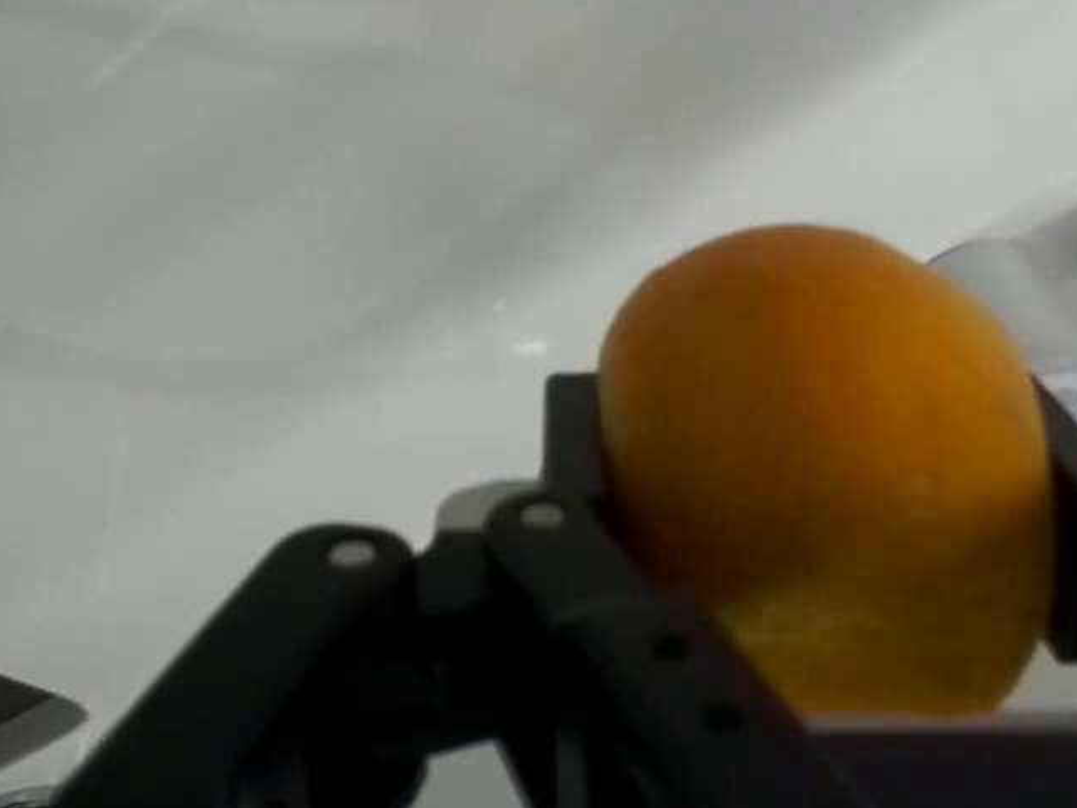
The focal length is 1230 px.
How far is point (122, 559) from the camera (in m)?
0.356
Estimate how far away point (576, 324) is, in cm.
29.9
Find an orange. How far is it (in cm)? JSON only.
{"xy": [818, 404], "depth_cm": 13.6}
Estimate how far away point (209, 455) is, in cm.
32.3
